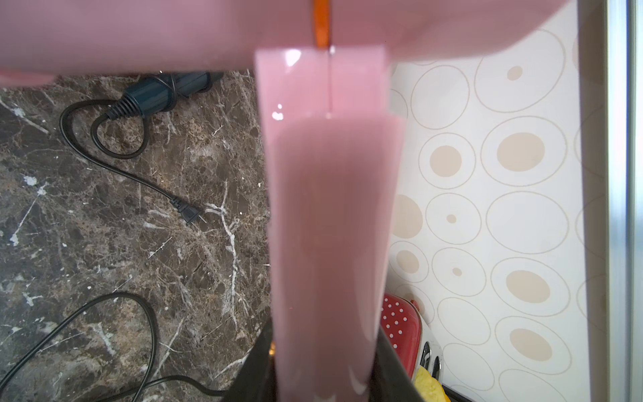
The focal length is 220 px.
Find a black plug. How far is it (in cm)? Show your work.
Location: (188, 211)
Edge pixels: (178, 198), (194, 219)
Apparent span = √((194 - 178)² + (219 - 198)²) = 26 px
Actual span ≈ 3.5 cm
Distance from the camera = focal length · actual span / apparent span = 220 · 3.5 / 26 = 29.6 cm
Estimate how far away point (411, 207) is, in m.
0.519
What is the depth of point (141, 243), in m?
0.289
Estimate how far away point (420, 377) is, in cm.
38.2
